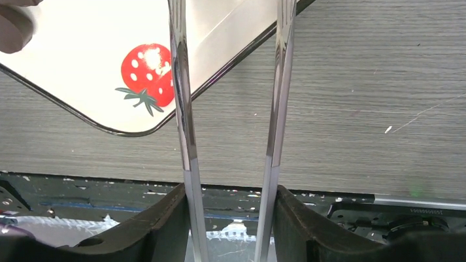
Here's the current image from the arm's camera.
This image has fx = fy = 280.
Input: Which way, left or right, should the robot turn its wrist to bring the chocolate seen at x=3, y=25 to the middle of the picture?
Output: left
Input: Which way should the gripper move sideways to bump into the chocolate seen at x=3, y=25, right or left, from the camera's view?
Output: left
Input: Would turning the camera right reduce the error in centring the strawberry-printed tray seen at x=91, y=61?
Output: no
